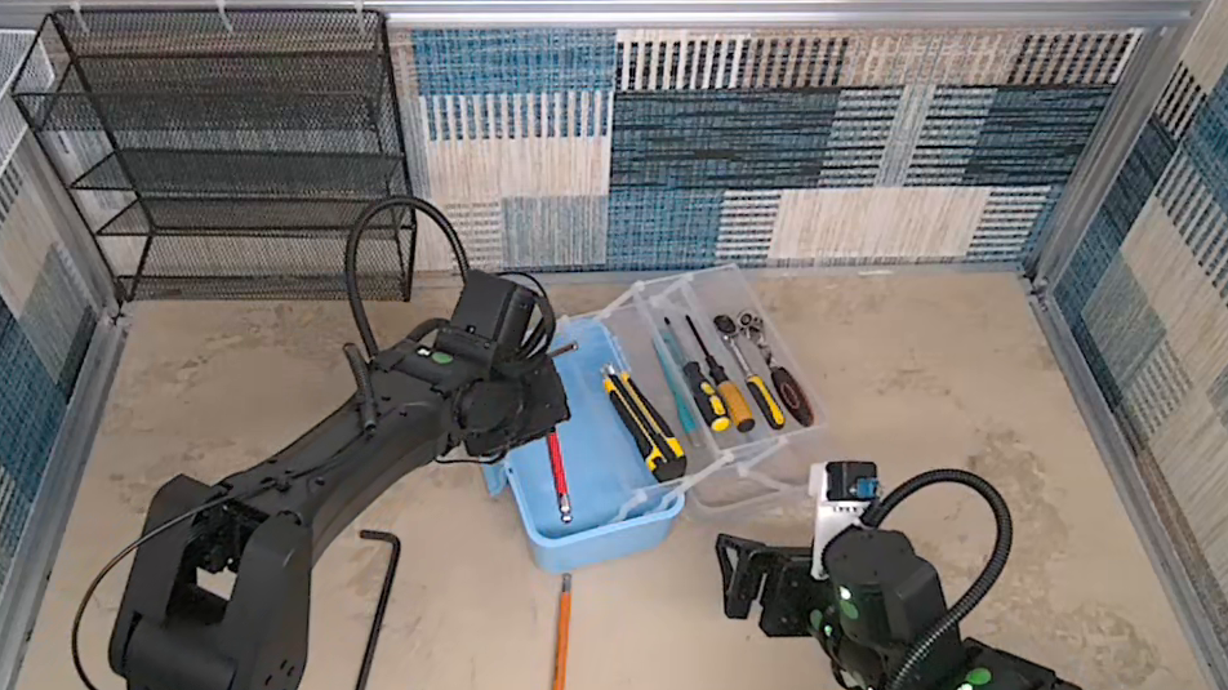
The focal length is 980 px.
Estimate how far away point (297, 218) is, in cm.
118.9
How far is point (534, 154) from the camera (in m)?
1.137
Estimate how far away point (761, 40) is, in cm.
103.3
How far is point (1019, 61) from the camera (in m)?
1.051
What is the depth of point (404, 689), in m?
0.908
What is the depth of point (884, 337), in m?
1.179
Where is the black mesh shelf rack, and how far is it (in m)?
(210, 152), 1.126 m
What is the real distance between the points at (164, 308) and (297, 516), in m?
0.777
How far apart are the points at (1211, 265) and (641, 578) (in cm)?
64.6
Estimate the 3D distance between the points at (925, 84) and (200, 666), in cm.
94.7
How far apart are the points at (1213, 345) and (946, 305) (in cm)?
29.3
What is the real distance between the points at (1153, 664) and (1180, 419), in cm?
26.9
